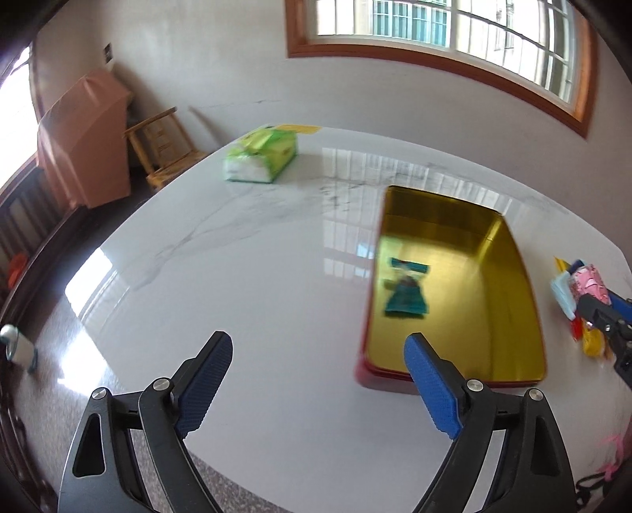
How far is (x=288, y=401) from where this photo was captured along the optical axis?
17.7 cm

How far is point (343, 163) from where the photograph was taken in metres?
0.433

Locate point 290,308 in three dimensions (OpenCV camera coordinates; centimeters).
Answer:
(-2.6, 4.1, 23.7)

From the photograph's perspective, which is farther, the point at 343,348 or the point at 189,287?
the point at 189,287

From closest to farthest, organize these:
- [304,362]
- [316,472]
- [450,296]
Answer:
[316,472] < [304,362] < [450,296]

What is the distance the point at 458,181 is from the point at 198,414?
518 millimetres

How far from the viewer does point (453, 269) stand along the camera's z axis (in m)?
0.261

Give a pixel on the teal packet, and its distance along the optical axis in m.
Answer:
(407, 290), 0.219 m

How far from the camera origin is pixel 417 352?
0.087 meters

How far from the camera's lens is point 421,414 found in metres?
0.163

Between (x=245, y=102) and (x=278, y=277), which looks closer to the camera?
(x=278, y=277)

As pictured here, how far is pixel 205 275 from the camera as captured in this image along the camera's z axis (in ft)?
0.870

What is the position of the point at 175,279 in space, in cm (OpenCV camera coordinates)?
(-17.3, 1.6, 26.2)

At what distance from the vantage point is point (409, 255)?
0.276 metres

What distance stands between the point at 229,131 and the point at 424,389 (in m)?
1.590

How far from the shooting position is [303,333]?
21.9 centimetres

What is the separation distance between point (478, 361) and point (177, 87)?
75.51 inches

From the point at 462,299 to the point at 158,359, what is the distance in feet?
1.080
